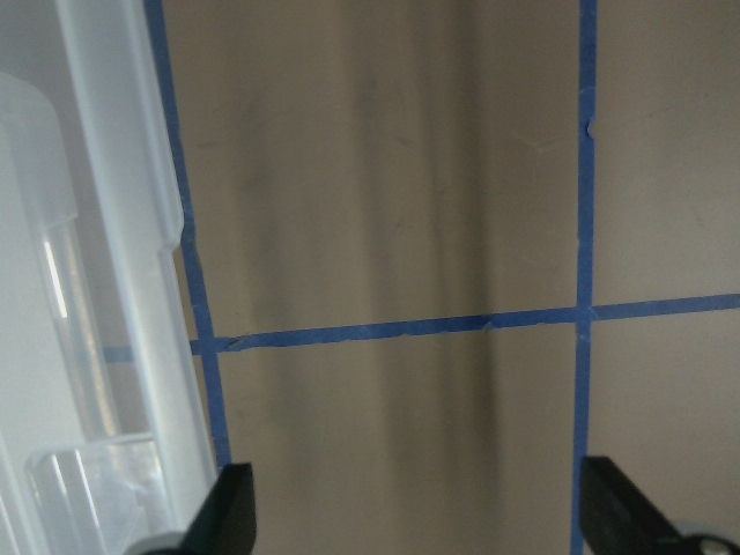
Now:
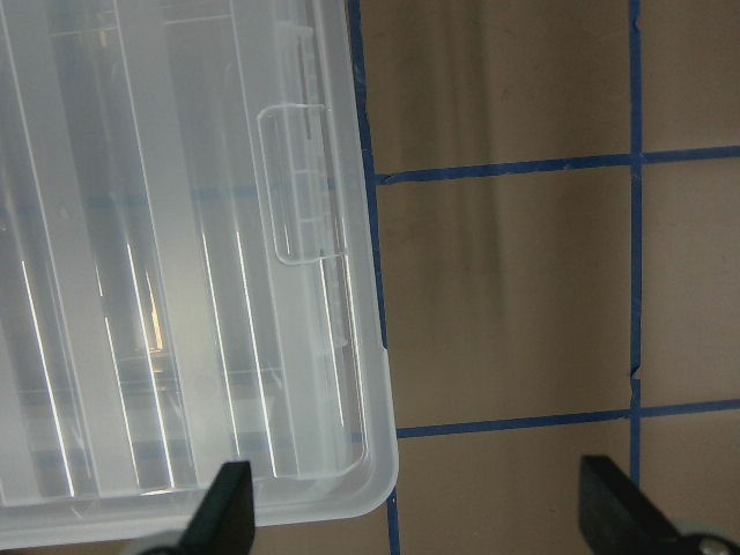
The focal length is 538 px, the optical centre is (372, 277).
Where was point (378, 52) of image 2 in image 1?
[209, 169]
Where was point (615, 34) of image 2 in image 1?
[559, 144]
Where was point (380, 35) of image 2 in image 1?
[211, 144]
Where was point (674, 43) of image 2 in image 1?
[643, 157]
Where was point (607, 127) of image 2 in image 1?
[544, 273]
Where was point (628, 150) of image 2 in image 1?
[572, 303]
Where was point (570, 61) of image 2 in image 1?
[493, 183]
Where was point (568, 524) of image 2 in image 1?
out of view
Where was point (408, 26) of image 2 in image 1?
[253, 131]
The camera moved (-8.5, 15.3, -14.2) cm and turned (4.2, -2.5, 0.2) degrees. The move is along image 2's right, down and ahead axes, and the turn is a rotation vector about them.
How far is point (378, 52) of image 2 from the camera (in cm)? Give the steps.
Match in image 1: (209, 169)
Lens distortion: small
With the camera's turn undone = (209, 169) rotated by (-4.2, 2.5, -0.2) degrees = (236, 211)
Parallax in y = 211 - 52 = 159 px
Pixels from centre = 211 - 277 = -66 px
Depth = (focal length × move down - pixels from centre × move ahead) / parallax = (538 × 15.3 - (-66) × (-14.2)) / 159 = (8231.4 - 937.2) / 159 = 7294.2 / 159 = 45.9 cm
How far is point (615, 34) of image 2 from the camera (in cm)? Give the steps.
Match in image 1: (559, 144)
Lens distortion: small
With the camera's turn undone = (559, 144) rotated by (-4.2, 2.5, -0.2) degrees = (582, 183)
Parallax in y = 183 - 34 = 149 px
Pixels from centre = 183 - 277 = -94 px
Depth = (focal length × move down - pixels from centre × move ahead) / parallax = (538 × 15.3 - (-94) × (-14.2)) / 149 = (8231.4 - 1334.8) / 149 = 6896.6 / 149 = 46.3 cm
